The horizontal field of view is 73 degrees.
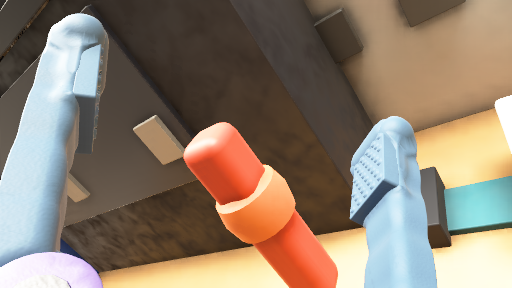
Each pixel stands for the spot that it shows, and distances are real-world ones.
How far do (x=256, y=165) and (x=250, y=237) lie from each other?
0.036m

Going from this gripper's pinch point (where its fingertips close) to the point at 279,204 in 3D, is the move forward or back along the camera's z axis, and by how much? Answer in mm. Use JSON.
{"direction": "forward", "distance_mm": 34}

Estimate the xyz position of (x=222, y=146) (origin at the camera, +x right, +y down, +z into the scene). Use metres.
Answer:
(-0.015, 0.001, 0.159)

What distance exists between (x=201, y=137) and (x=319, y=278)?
0.100m

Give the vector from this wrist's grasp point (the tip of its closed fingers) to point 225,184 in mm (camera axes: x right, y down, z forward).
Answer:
(-10, 36, 30)

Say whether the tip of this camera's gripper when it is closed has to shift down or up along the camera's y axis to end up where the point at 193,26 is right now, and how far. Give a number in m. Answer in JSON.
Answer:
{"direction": "up", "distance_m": 0.096}

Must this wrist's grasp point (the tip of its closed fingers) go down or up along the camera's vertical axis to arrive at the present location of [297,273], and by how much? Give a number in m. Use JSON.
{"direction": "down", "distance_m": 0.086}

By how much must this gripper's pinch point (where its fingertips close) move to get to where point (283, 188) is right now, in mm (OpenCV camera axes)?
(18, 39, 40)

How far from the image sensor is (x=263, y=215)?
0.166 metres

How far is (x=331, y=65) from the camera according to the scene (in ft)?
1.506

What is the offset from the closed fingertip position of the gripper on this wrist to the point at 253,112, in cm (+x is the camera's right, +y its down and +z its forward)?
(0.1, -1.7, 23.6)

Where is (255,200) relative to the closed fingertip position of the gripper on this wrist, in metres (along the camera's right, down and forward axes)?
(0.004, 0.043, 0.030)

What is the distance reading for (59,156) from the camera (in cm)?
7.5

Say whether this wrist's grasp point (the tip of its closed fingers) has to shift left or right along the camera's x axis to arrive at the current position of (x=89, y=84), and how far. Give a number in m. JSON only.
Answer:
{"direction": "left", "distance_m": 0.040}

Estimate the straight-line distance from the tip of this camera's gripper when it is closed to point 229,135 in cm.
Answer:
3.4

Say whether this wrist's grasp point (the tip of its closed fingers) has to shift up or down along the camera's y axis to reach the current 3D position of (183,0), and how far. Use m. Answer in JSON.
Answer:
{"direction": "up", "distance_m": 0.116}

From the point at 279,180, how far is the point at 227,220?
0.107 ft

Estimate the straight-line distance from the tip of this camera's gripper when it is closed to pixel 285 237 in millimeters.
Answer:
80

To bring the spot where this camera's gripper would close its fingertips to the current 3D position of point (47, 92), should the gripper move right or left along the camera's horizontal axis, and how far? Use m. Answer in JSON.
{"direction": "left", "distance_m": 0.048}

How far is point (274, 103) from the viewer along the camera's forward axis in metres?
0.355
